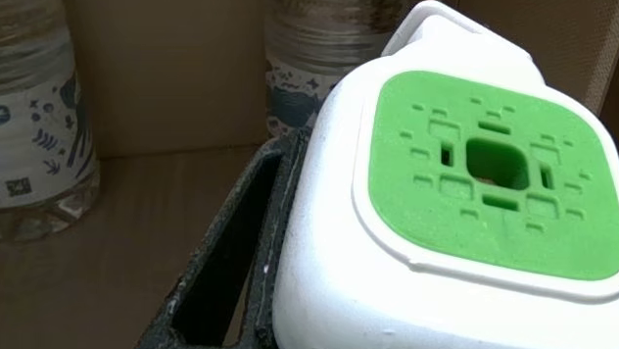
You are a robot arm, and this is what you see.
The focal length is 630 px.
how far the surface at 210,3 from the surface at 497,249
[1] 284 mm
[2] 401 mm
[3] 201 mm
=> 1
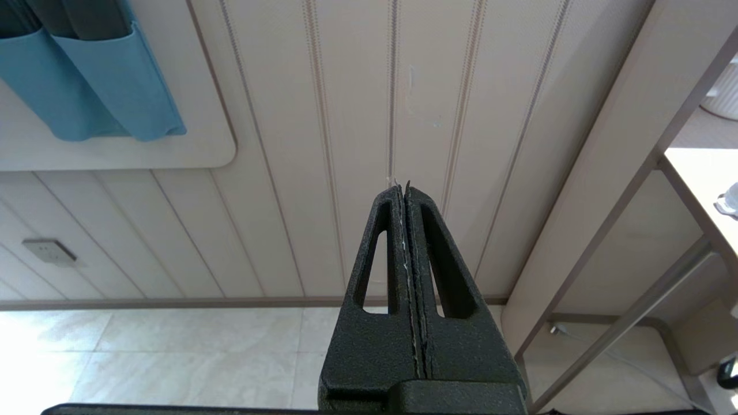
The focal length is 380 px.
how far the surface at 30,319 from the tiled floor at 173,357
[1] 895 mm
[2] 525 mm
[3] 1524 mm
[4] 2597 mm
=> 2
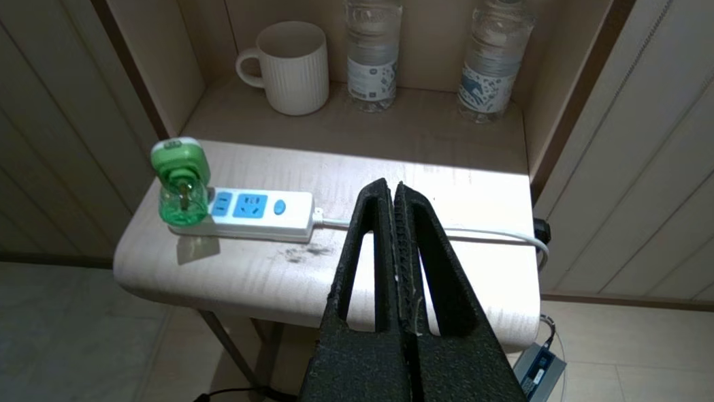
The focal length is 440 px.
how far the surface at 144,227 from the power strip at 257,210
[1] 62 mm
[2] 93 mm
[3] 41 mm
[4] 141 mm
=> 4
